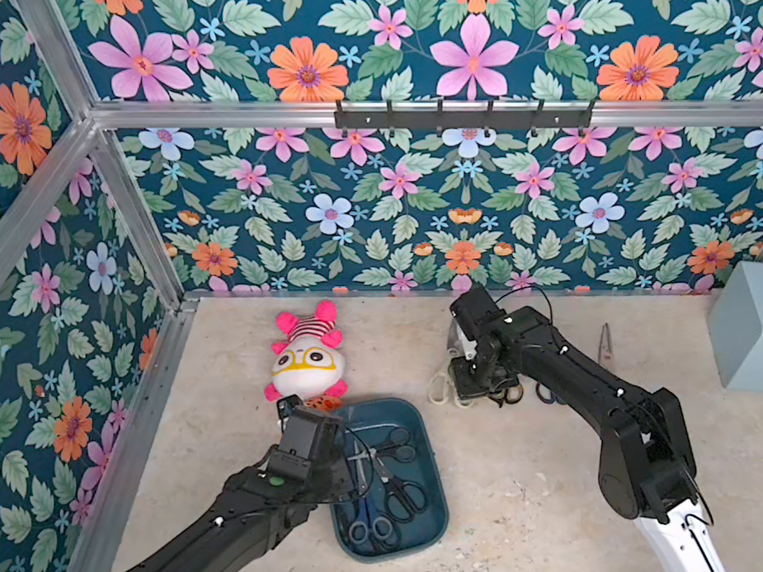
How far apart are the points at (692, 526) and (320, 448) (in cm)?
42.7
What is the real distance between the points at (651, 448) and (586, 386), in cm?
10.0
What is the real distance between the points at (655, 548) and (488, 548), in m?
0.29
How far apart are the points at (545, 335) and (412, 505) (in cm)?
34.5
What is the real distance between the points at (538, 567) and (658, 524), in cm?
27.7
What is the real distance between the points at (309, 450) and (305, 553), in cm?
28.7
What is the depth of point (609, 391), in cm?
68.2
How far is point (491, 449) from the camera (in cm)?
100.4
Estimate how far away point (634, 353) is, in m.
1.13
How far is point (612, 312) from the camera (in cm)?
122.1
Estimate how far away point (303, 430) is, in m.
0.69
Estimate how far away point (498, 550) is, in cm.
89.7
